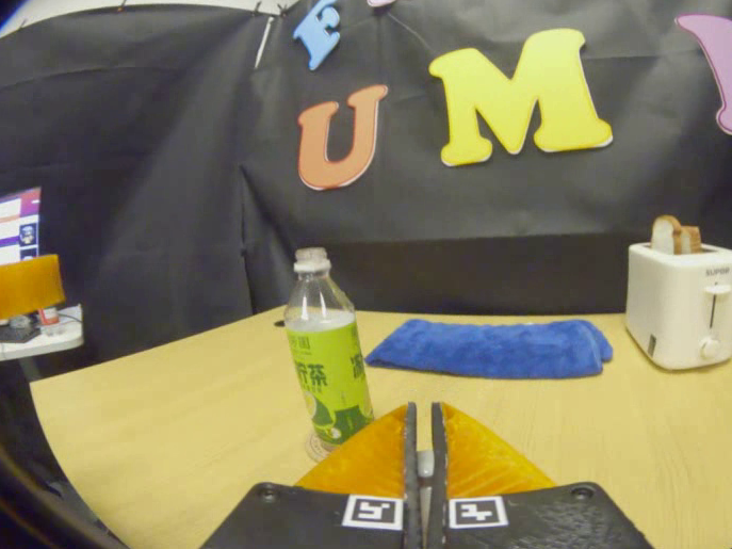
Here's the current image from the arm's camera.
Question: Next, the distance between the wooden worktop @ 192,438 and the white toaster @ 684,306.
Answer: 59.6 cm

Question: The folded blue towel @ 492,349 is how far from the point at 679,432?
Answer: 31.5 cm

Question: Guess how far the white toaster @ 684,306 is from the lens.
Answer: 27.4 cm

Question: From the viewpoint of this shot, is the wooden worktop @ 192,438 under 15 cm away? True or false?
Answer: false

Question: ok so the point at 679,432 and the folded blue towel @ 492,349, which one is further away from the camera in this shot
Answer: the folded blue towel @ 492,349

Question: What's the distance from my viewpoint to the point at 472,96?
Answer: 62.8 cm

